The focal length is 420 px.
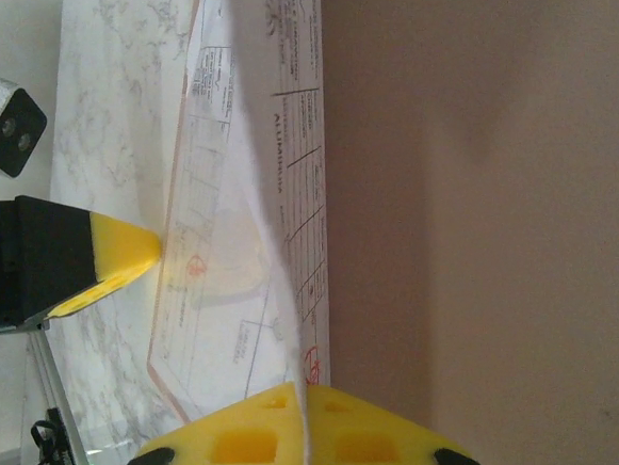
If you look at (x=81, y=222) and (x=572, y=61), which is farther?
(x=81, y=222)

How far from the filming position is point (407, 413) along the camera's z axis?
0.108 meters

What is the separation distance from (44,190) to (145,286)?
0.429 metres

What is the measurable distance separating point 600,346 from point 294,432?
0.189 feet

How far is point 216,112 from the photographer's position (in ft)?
0.627

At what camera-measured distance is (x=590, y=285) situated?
0.254ft

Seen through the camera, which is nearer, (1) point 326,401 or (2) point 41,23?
(1) point 326,401

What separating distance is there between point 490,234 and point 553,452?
0.045m

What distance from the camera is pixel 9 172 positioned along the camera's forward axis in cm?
21.9

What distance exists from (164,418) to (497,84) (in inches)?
9.08

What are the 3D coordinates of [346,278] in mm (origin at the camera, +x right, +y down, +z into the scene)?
(11, 14, 125)

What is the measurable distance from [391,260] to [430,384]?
3.3 cm

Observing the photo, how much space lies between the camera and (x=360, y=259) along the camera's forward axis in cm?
12.1

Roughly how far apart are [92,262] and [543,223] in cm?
19.3

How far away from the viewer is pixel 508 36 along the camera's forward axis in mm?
91

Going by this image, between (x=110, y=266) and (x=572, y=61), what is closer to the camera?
(x=572, y=61)

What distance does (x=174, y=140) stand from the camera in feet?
0.739

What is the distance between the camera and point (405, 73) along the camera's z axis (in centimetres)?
11.1

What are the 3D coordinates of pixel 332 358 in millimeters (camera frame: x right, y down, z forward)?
(7, 39, 128)

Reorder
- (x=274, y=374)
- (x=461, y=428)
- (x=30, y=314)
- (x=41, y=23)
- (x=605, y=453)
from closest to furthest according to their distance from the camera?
(x=605, y=453) → (x=461, y=428) → (x=274, y=374) → (x=30, y=314) → (x=41, y=23)

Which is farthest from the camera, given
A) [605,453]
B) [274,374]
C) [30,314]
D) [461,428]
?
[30,314]

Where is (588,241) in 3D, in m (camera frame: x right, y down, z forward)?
(0.052, 0.002, 0.078)

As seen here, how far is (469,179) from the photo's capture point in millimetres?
96
